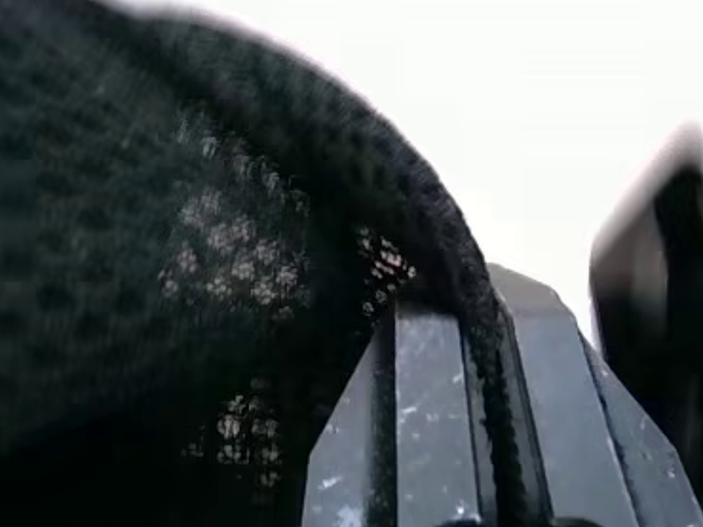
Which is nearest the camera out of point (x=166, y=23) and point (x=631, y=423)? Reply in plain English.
Point (x=631, y=423) is closer to the camera.
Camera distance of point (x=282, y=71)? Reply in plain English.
Depth: 9.0 cm.
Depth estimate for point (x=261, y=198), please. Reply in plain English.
Around 9.0 cm.
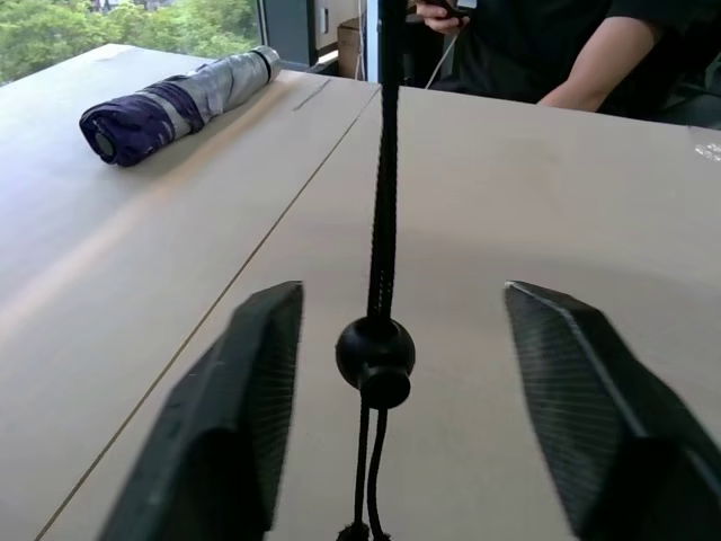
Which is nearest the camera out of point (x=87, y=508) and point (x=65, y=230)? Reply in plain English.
Point (x=87, y=508) is closer to the camera.
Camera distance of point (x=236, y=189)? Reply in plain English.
Depth: 36.1 cm.
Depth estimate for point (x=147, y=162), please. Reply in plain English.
Around 38.3 cm.
